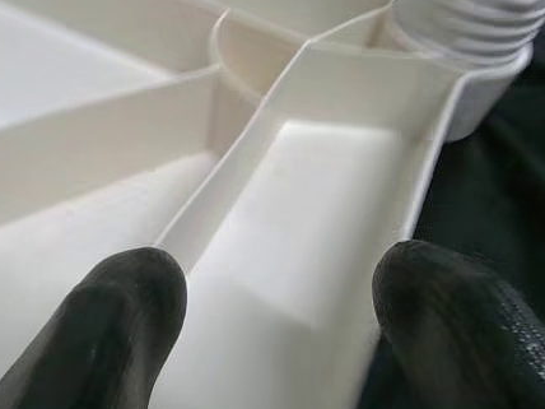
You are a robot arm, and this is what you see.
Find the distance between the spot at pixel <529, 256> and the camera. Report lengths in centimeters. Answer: Its depth is about 17.8 cm.
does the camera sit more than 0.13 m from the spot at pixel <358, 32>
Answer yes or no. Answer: yes
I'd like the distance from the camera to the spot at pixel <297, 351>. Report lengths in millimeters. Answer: Looks like 142 mm.
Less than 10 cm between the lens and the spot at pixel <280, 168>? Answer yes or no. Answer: no
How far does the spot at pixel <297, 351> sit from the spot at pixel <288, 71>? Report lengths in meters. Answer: About 0.100 m apart.
